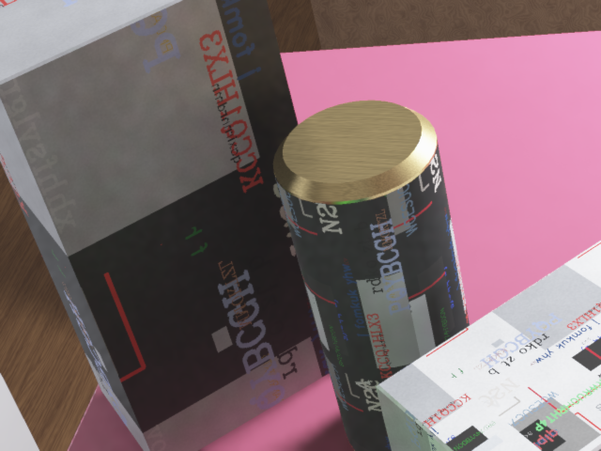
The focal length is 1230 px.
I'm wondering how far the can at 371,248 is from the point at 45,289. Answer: 184.9 centimeters
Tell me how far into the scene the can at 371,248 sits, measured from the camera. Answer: 38.3 centimeters
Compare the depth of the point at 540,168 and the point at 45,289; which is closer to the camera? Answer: the point at 540,168
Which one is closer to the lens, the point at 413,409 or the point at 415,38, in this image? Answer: the point at 413,409
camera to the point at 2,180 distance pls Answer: 248.3 centimeters
